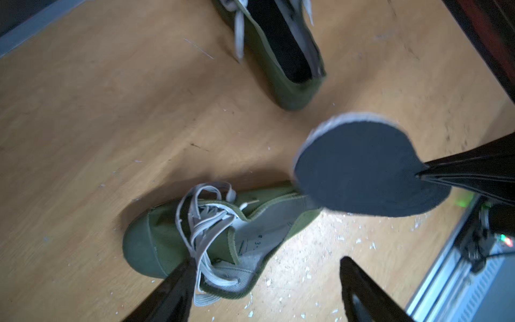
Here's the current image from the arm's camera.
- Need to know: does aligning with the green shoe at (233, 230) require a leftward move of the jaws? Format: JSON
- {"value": true}
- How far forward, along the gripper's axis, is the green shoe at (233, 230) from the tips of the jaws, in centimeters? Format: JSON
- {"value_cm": 8.1}
